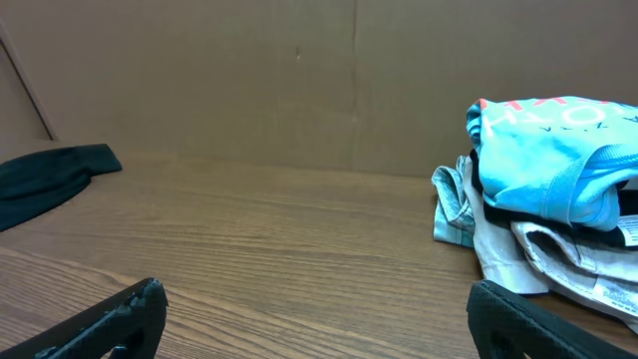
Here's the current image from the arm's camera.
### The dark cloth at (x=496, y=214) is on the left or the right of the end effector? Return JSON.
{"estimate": "right"}

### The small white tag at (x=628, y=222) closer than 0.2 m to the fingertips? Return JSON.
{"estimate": false}

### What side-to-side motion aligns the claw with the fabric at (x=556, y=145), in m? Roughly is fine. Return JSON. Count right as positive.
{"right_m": 0.23}

